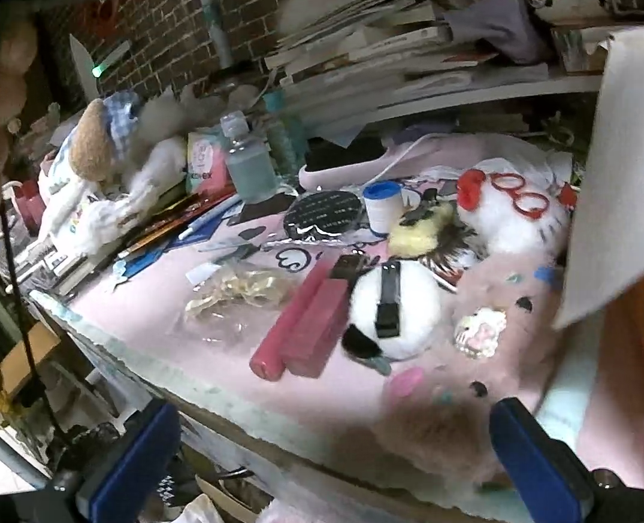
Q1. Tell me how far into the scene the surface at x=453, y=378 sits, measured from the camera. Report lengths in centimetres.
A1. about 12.9 centimetres

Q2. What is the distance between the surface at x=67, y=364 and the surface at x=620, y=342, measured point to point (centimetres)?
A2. about 160.4 centimetres

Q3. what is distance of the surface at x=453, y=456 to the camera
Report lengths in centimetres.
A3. about 11.2 centimetres

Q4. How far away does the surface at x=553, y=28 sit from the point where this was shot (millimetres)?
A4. about 244 millimetres

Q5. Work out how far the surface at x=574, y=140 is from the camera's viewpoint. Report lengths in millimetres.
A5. about 296 millimetres

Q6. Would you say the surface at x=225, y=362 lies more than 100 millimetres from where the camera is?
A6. yep

